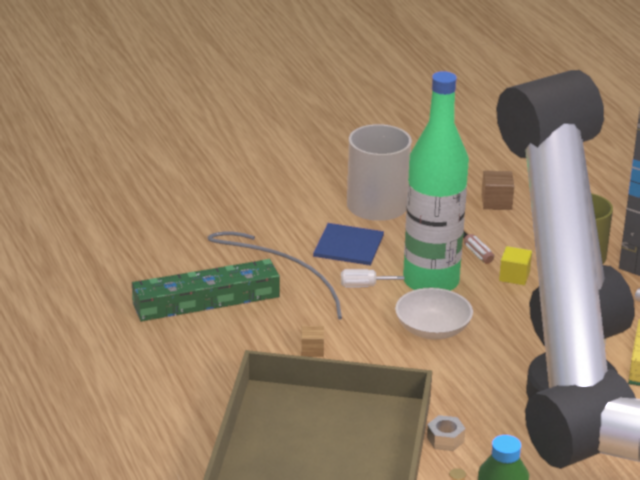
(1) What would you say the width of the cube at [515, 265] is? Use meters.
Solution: 0.04
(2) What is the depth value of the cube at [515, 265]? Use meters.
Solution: 2.34
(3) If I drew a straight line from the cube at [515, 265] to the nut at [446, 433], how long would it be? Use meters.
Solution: 0.36
